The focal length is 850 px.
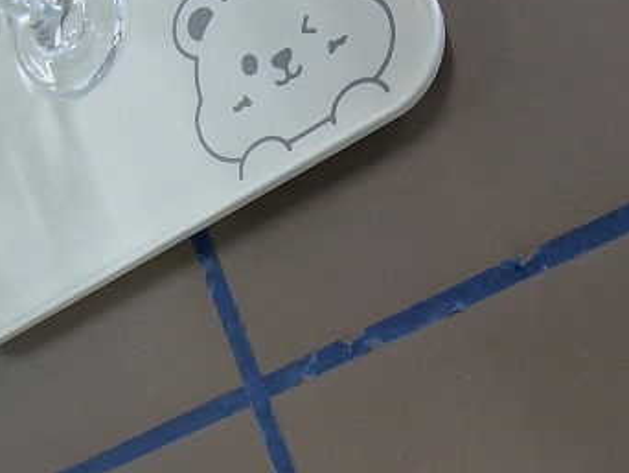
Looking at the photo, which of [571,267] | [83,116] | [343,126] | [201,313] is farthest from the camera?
[83,116]

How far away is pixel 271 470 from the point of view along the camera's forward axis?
0.364m

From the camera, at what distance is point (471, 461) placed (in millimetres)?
320

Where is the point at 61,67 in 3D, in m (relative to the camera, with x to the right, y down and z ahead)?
(-0.122, -0.081, 0.437)

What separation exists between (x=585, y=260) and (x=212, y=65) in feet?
0.621

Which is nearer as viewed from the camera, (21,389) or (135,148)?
(135,148)

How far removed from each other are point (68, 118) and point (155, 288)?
0.098m

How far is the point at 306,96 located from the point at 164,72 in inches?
3.06

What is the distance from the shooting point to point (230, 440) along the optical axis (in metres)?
0.375

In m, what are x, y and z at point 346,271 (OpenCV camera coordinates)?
(0.013, 0.015, 0.354)

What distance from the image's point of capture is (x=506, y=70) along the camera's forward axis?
1.073 ft

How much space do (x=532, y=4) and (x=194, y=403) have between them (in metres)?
0.222

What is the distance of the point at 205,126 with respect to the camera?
0.393m

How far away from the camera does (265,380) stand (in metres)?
0.369

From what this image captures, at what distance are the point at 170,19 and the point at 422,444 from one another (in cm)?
22.5

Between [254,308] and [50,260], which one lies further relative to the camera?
[50,260]

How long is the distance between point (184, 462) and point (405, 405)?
11.4cm

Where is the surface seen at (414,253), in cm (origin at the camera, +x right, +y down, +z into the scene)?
(4.0, 0.7, 33.9)

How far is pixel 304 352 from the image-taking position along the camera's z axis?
361mm

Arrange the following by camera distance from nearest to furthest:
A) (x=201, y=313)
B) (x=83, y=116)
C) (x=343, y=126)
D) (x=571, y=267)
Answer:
(x=571, y=267) → (x=343, y=126) → (x=201, y=313) → (x=83, y=116)

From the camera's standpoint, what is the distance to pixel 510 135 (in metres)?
0.324

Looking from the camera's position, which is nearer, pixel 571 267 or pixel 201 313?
pixel 571 267

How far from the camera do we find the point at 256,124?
38.0cm
